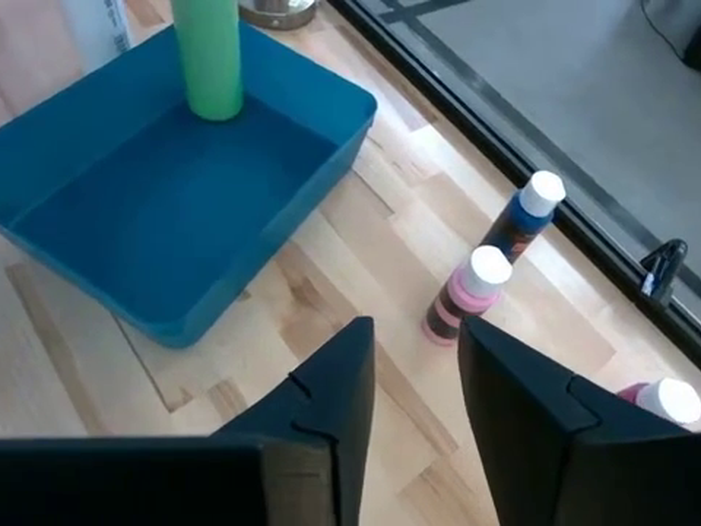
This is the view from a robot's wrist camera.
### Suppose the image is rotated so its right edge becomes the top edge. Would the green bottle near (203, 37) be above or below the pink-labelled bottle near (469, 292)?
Below.

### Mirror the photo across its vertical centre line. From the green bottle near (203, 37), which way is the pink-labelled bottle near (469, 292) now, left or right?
Left.

